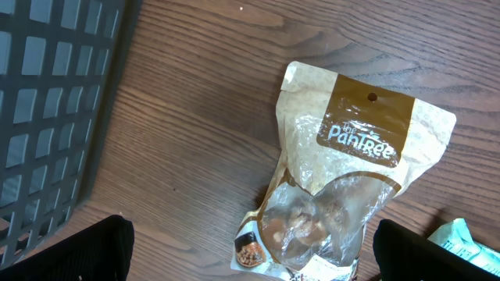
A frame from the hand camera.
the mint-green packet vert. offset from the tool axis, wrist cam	10.4 centimeters down
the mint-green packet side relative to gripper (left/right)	Right
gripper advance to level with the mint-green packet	9.4 centimeters
